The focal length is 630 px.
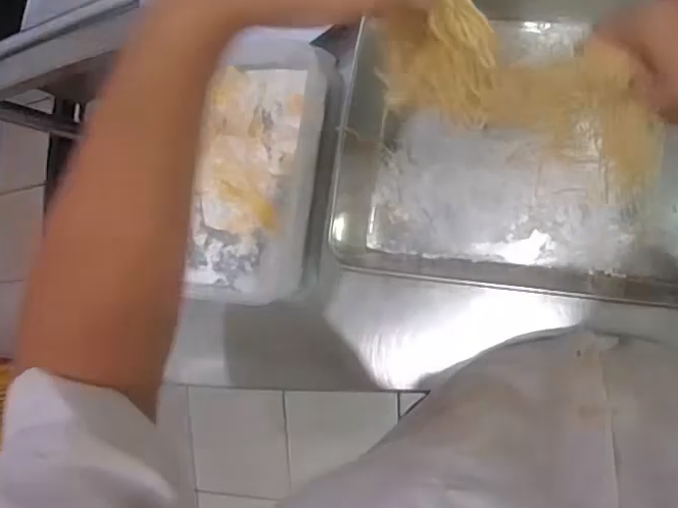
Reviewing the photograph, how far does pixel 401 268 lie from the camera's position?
1.891 feet

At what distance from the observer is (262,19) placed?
0.264 metres

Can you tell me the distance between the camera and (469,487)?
236 mm

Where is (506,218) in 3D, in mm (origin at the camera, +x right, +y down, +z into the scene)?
(149, -33, 549)

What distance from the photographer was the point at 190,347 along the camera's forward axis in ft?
2.082

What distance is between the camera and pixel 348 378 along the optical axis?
57.7 centimetres

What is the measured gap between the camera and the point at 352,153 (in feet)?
1.929

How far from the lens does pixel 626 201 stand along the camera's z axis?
0.514m

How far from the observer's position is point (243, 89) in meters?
0.638

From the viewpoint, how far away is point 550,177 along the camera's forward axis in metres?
0.538
